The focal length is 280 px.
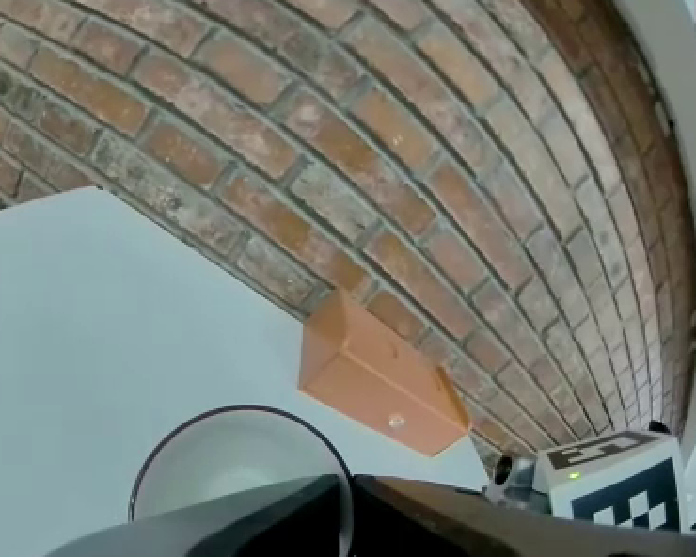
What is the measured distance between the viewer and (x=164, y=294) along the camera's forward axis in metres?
0.25

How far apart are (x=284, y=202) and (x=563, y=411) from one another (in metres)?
0.76

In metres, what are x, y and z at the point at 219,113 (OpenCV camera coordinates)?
(-0.142, -0.194, 0.299)

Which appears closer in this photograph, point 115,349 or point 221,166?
point 115,349

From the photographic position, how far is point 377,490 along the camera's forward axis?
81mm

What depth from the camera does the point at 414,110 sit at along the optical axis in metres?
0.32

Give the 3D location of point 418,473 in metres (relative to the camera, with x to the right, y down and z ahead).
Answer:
(0.093, 0.240, 0.297)

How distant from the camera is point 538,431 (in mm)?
573

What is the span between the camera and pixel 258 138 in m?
0.32

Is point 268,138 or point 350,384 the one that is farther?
point 268,138

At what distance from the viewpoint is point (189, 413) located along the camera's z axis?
0.17m

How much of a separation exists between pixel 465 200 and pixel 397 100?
0.15m

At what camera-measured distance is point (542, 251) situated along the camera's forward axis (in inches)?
15.69

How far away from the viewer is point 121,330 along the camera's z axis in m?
0.18

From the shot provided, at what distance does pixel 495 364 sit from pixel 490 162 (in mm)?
337

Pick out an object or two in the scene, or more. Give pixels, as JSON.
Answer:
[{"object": "brick wall", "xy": [204, 72]}]

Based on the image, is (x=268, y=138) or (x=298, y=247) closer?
(x=268, y=138)

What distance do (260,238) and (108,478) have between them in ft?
0.98
